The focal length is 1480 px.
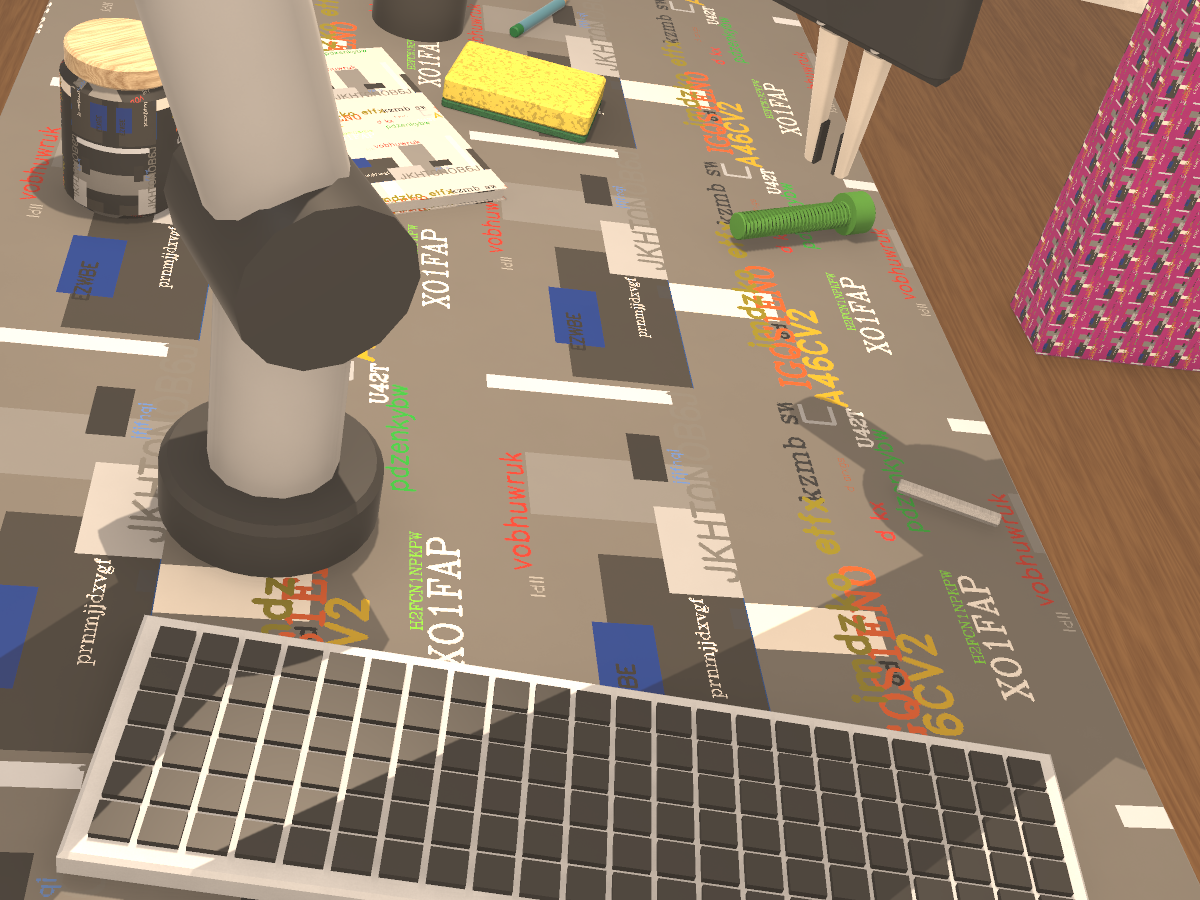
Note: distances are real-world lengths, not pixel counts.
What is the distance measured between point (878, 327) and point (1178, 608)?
1.02 metres

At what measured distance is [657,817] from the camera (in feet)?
2.09

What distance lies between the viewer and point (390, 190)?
0.99 metres

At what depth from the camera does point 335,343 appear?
647 millimetres

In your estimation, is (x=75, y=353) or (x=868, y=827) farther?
(x=75, y=353)

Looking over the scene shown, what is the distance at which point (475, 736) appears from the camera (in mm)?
651

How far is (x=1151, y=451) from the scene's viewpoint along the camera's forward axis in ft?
6.83

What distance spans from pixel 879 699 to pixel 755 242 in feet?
1.38

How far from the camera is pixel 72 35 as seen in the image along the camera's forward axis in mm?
876

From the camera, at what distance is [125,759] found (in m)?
0.61

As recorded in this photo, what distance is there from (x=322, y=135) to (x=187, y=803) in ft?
0.90

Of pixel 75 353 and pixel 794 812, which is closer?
pixel 794 812

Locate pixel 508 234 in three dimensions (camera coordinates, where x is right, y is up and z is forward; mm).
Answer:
(-62, 146, 1001)

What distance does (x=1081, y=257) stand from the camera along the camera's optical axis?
6.905 feet

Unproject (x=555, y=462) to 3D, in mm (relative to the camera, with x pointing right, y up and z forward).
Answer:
(-25, -7, 829)

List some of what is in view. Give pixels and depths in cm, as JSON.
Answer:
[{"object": "bolt", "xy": [808, 218], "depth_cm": 105.7}]

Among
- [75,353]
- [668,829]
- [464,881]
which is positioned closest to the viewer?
[464,881]

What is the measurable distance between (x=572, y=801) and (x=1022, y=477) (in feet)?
4.80
